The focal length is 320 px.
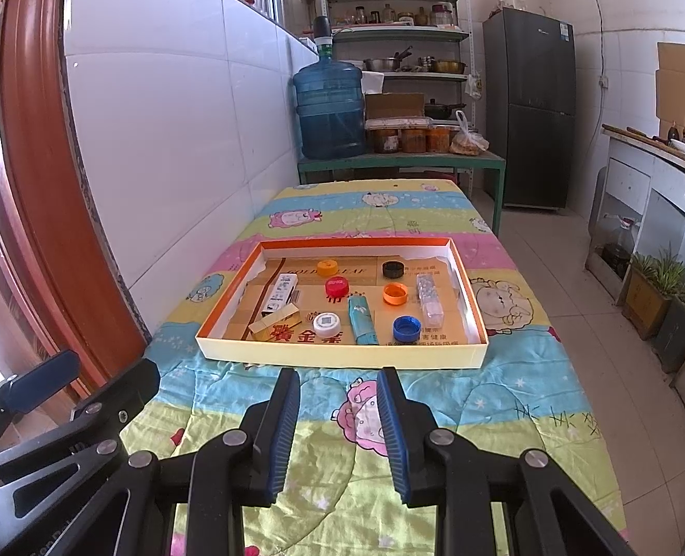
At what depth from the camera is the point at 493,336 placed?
0.322 meters

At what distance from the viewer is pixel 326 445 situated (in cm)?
23.1

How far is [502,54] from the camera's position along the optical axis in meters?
1.497

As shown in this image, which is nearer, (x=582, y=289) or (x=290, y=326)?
(x=290, y=326)

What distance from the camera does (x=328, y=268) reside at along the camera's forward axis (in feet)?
1.466

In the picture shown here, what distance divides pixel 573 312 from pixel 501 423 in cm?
118.8

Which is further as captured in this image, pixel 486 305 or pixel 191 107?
pixel 191 107

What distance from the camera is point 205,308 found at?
406 mm

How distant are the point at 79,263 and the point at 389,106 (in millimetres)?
1220

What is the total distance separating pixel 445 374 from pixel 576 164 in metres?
2.459

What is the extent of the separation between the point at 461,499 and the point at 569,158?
2523mm

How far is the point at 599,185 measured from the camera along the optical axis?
1.302 meters

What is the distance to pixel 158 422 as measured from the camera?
0.251m

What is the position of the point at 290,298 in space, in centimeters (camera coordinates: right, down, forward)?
(-6.6, 2.7, 40.4)

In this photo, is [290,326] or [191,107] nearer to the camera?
[290,326]

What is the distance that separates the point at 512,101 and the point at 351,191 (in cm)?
164.6

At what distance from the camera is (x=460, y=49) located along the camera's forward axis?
1842 millimetres

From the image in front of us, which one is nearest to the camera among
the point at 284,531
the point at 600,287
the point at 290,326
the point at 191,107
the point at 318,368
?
the point at 284,531

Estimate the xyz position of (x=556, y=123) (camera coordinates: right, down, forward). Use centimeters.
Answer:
(147.4, -109.3, 163.8)

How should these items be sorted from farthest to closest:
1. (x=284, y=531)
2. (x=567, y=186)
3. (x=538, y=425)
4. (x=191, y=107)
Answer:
(x=567, y=186) > (x=191, y=107) > (x=538, y=425) > (x=284, y=531)

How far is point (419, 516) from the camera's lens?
17.4 centimetres

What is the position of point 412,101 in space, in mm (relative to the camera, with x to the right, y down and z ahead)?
(284, -727, 1140)

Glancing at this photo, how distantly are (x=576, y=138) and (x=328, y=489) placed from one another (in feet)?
8.652
